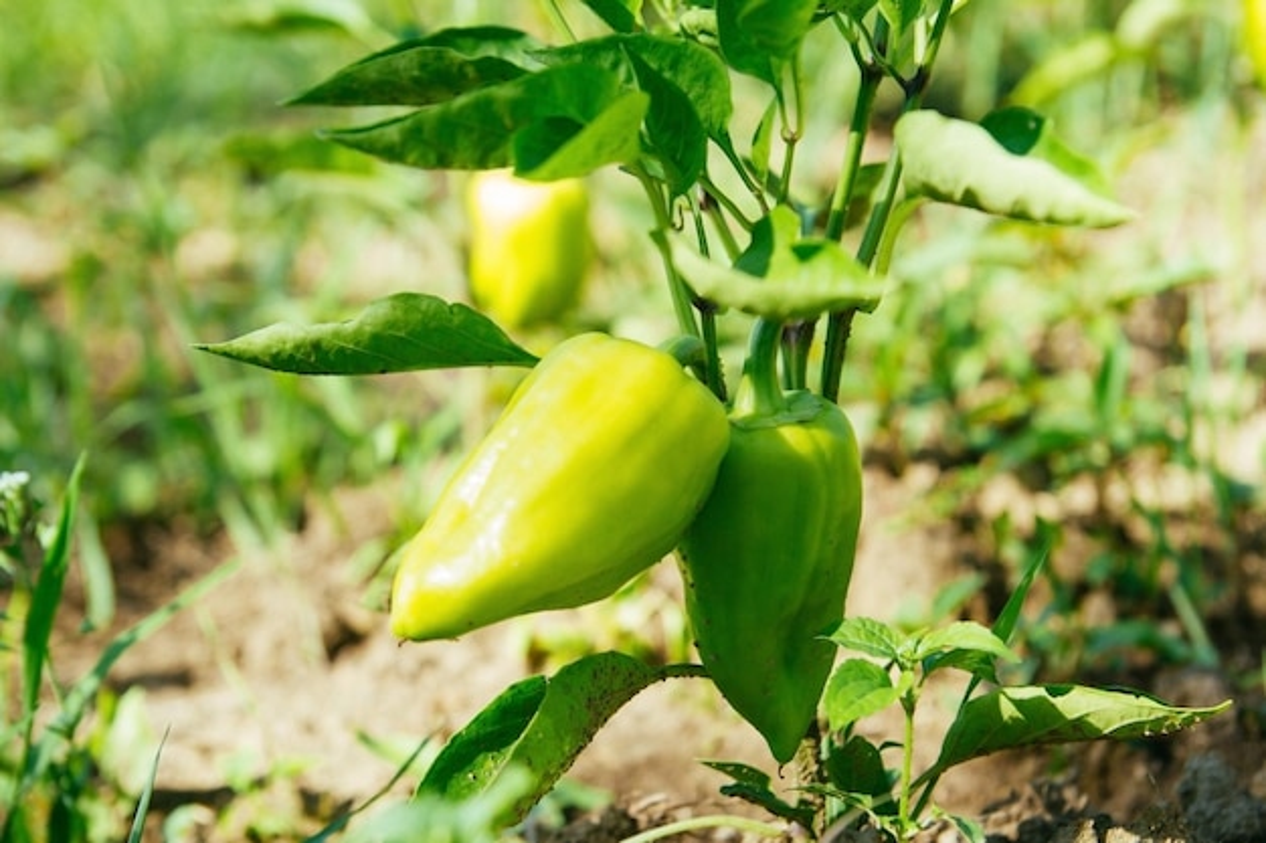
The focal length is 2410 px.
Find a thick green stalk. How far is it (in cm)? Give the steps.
Position in the image: (666, 253)
Opposite edges: (642, 168), (692, 336)
Size in the image = √((692 - 642)² + (336 - 168)²) = 175 px
Physical size ≈ 5.3 cm
Depth = focal length × physical size / size in the image = 2410 × 5.3 / 175 = 73.0 cm
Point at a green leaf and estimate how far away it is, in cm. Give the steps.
Position in the image: (381, 342)
Opposite edges: (195, 346), (530, 354)
Size in the image = √((530 - 195)² + (354 - 346)²) = 335 px
Physical size ≈ 9.6 cm
Depth = focal length × physical size / size in the image = 2410 × 9.6 / 335 = 69.1 cm
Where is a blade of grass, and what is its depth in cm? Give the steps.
Position in the image: (108, 662)
Opposite edges: (23, 777), (233, 560)
Size in the image = √((233 - 23)² + (777 - 560)²) = 302 px
Physical size ≈ 10.4 cm
Depth = focal length × physical size / size in the image = 2410 × 10.4 / 302 = 83.0 cm
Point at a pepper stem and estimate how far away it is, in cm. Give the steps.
Position in the image: (761, 375)
Opposite edges: (757, 415), (767, 320)
Size in the image = √((767 - 757)² + (415 - 320)²) = 96 px
Physical size ≈ 2.8 cm
Depth = focal length × physical size / size in the image = 2410 × 2.8 / 96 = 70.3 cm
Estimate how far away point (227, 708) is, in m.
1.043
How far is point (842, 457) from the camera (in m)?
0.697
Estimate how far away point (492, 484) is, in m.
0.663
